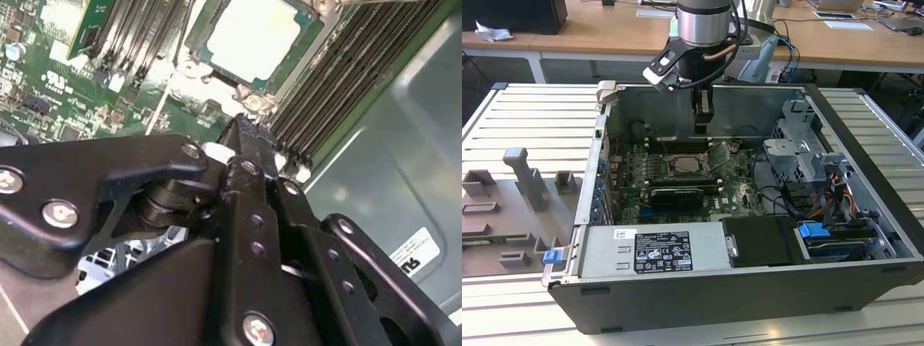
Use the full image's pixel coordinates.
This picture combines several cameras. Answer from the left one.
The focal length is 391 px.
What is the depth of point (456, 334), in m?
0.092
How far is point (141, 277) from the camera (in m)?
0.069
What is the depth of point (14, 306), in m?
0.061
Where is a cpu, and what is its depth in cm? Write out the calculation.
Location: (254, 28)
Opposite edges: (222, 15), (286, 56)
Span in pixels = sqrt((286 - 222)^2 + (56 - 15)^2) = 76 px
Physical span: about 4.3 cm
Distance = focal length * physical span / span in pixels = 391 * 4.3 / 76 = 22.1 cm
